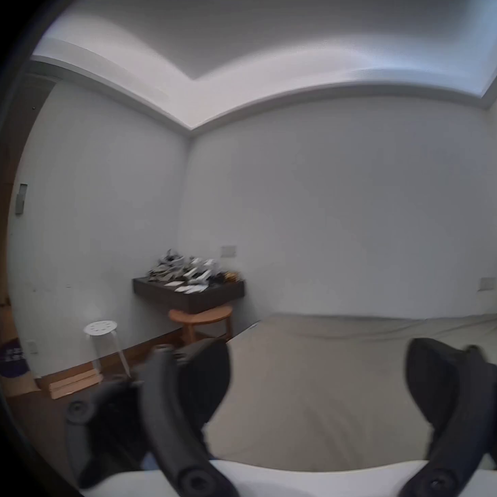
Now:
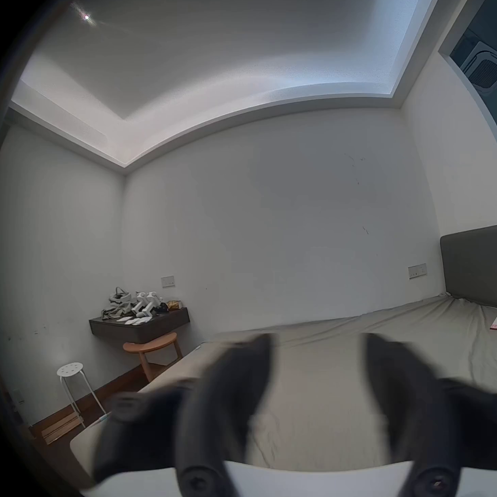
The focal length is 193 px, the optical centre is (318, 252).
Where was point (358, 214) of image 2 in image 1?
[442, 213]
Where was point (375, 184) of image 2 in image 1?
[461, 185]
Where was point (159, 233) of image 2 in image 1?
[223, 200]
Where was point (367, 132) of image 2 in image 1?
[455, 130]
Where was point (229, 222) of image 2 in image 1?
[306, 199]
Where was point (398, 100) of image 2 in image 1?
[487, 101]
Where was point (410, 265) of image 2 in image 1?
[482, 277]
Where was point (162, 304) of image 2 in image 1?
[220, 274]
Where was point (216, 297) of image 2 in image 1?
[279, 275]
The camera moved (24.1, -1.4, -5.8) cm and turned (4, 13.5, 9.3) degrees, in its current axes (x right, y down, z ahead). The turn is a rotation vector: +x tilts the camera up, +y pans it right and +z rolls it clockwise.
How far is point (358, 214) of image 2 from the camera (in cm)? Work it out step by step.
Match in image 1: (442, 213)
Lens distortion: too large to triangulate
Depth by eye ~ 147.7 cm
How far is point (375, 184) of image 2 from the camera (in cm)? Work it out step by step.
Match in image 1: (461, 185)
Lens distortion: too large to triangulate
Depth by eye ~ 148.8 cm
